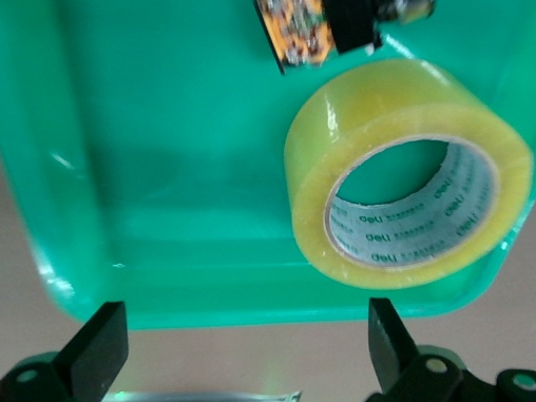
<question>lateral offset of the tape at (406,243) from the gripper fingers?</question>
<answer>Close to 8.3 centimetres to the right.</answer>
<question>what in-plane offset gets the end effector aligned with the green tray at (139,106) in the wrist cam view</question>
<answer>5.7 centimetres to the left and 8.2 centimetres up, roughly.</answer>
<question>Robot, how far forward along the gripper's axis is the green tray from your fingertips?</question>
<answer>Roughly 4.5 centimetres.</answer>
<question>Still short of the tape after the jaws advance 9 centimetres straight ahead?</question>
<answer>No.</answer>
